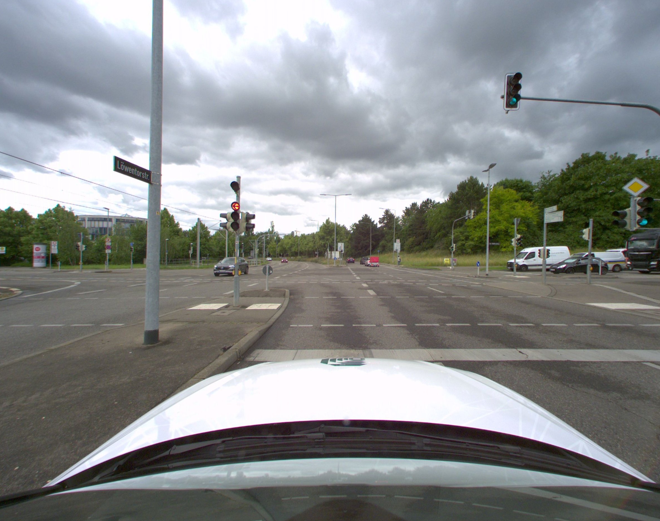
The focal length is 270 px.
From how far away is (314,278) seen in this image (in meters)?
19.7

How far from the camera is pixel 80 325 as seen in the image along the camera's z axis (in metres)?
6.43

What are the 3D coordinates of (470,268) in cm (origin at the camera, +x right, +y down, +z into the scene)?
(1732, 96, 3286)

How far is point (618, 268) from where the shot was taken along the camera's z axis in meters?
24.1

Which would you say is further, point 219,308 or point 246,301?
point 246,301

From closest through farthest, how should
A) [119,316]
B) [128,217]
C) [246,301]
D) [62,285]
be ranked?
1. [119,316]
2. [246,301]
3. [62,285]
4. [128,217]

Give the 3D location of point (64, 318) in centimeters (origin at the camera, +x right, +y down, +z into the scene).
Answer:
(-680, 146, 725)

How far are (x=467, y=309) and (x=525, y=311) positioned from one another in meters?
1.49

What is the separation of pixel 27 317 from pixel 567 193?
63299 mm

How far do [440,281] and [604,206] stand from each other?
43129mm

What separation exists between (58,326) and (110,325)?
1176 millimetres

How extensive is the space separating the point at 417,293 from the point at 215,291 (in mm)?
8744

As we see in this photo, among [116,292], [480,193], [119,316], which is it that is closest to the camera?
[119,316]

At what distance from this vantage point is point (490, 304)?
835 cm

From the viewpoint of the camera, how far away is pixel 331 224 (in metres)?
63.2

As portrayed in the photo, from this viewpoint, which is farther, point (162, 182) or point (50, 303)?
point (50, 303)

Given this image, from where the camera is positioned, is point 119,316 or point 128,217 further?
point 128,217

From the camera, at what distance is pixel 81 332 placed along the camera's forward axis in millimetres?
5752

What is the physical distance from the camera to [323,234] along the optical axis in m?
61.5

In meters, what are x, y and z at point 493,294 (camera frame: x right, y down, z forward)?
(6.50, 1.31, 10.55)

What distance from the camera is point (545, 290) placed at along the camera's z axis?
11243mm

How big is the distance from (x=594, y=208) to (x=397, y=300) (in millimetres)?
51268

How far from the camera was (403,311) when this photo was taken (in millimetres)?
7251
